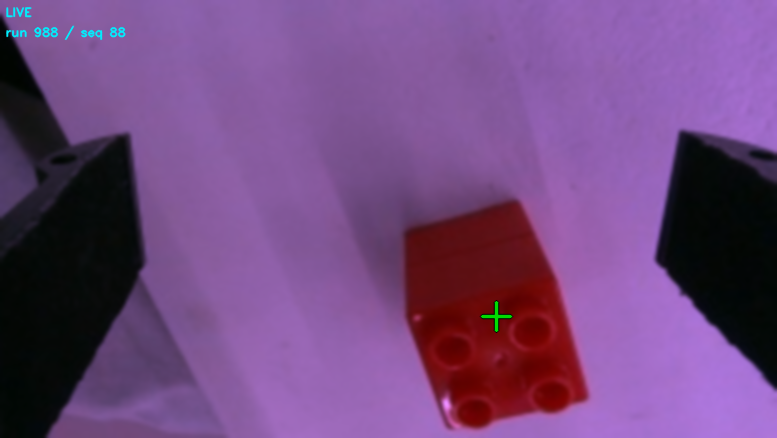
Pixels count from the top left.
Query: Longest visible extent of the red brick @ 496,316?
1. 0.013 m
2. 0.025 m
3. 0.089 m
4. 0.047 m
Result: 4
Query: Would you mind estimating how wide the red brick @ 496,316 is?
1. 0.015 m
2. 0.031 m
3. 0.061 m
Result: 2
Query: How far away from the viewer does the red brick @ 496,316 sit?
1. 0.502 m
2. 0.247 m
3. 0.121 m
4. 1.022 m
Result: 3
